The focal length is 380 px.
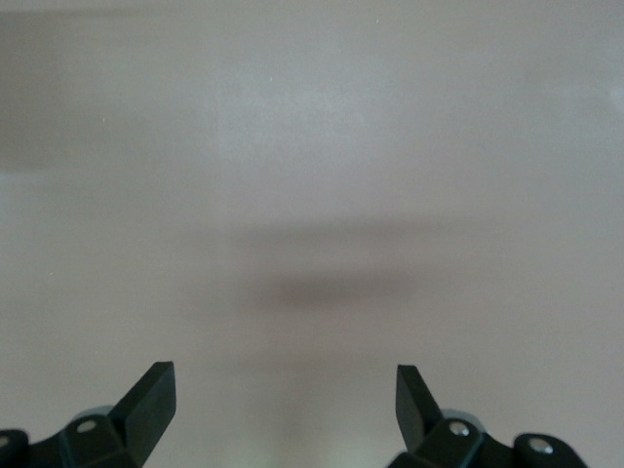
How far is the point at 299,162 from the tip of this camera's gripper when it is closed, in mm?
404

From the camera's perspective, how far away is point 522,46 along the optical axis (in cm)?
50.4

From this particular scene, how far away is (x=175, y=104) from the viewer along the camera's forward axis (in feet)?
1.703

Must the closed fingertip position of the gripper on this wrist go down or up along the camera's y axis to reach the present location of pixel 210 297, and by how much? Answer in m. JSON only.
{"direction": "down", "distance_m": 0.035}

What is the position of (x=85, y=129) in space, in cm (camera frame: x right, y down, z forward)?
(-32.2, -15.0, 52.6)

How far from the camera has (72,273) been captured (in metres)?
0.565

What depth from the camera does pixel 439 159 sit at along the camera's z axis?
0.532m

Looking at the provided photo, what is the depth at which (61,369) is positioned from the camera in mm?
595

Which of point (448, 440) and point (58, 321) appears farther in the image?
point (58, 321)

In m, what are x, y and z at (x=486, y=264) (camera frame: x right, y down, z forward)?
(0.256, 0.044, 0.561)

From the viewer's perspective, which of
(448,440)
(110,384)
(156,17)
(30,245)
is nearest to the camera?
(448,440)

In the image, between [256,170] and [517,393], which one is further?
[517,393]

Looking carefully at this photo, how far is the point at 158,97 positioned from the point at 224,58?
106 millimetres

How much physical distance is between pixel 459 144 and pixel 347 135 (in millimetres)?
159

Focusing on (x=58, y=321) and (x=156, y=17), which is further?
(x=58, y=321)

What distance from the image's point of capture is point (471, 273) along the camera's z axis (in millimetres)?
564

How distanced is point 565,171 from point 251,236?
0.463m

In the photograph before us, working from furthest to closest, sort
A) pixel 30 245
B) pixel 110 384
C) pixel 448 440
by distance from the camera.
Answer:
1. pixel 110 384
2. pixel 30 245
3. pixel 448 440

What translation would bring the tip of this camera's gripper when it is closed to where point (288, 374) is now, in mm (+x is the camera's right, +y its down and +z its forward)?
(-31, 161, 432)

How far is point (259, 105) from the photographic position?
0.519 meters

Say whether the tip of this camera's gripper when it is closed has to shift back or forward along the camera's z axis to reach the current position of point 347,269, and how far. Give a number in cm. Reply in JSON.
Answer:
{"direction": "forward", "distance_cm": 39.9}

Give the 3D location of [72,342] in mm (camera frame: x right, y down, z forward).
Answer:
(-379, 168, 586)

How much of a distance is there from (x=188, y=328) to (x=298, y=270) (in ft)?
0.638

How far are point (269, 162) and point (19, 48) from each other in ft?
1.207

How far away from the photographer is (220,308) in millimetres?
575

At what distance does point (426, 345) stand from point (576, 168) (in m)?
0.338

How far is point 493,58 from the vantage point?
1.663 feet
